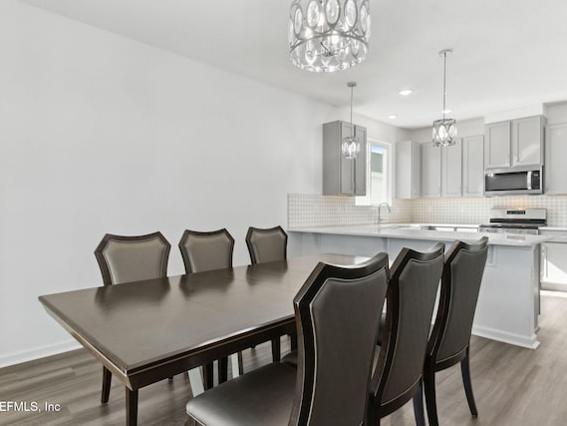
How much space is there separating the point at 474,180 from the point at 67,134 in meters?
5.73

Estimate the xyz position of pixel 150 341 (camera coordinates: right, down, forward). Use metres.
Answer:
(-0.41, 0.40, 1.07)

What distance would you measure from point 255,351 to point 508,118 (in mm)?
5054

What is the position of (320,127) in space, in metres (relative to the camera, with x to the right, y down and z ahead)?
(0.51, -1.20, 4.93)

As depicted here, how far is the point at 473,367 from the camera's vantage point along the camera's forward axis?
2.56 metres

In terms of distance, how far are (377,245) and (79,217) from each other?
114 inches

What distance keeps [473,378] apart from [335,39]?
2.29m

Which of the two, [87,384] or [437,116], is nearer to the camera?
[87,384]

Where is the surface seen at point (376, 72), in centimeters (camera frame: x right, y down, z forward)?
(99, -151, 382)

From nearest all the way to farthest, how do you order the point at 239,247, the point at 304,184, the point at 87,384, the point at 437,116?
the point at 87,384
the point at 239,247
the point at 304,184
the point at 437,116

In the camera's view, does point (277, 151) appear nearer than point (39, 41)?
No

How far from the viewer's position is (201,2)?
252 cm

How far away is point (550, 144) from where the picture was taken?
505 centimetres

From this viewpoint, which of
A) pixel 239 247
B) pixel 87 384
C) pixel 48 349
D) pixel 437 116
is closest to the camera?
pixel 87 384

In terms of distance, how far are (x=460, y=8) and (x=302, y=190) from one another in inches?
102

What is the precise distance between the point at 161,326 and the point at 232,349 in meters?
0.27

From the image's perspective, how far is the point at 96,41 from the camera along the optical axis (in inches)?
112

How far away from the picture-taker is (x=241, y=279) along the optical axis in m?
2.00

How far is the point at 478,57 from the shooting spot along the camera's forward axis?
11.4 feet

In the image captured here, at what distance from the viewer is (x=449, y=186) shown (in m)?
6.11

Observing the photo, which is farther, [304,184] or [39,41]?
[304,184]

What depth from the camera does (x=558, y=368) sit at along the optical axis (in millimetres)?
2551

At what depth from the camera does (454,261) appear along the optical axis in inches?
64.1
